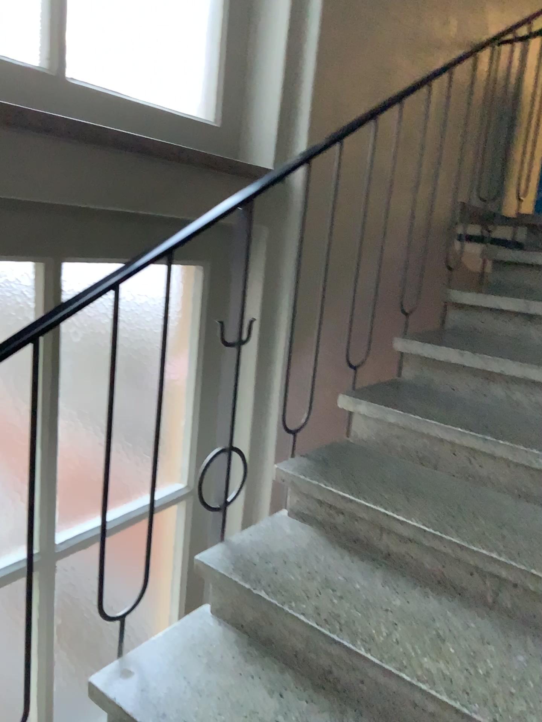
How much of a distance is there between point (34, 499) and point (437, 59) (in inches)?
98.0

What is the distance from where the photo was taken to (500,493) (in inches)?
65.2

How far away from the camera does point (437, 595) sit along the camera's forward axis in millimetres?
1451

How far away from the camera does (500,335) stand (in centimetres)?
218

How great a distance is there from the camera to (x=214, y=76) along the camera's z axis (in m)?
2.01

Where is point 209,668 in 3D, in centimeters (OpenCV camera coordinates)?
(-14, 72, 138)

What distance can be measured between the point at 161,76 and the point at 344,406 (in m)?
1.15

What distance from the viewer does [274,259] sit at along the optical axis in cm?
211

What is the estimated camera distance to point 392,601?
1417mm

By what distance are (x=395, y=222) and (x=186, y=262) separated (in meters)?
1.03

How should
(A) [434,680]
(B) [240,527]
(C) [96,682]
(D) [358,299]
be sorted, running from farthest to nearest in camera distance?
(D) [358,299], (B) [240,527], (C) [96,682], (A) [434,680]

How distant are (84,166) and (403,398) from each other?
1.23 metres

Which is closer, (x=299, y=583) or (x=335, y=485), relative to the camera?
(x=299, y=583)

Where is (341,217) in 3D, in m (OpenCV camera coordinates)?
(0.27, -0.51, 2.25)

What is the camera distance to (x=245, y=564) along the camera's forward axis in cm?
152

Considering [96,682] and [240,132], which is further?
[240,132]

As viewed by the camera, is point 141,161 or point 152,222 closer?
point 141,161

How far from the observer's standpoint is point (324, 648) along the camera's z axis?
4.33 ft

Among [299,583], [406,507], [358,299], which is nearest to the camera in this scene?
[299,583]

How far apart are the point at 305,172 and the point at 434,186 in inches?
32.0

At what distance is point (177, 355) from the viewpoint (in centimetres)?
209

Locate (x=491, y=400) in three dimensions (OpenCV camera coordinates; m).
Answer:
(0.71, 0.15, 1.93)

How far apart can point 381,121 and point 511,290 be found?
2.85 ft
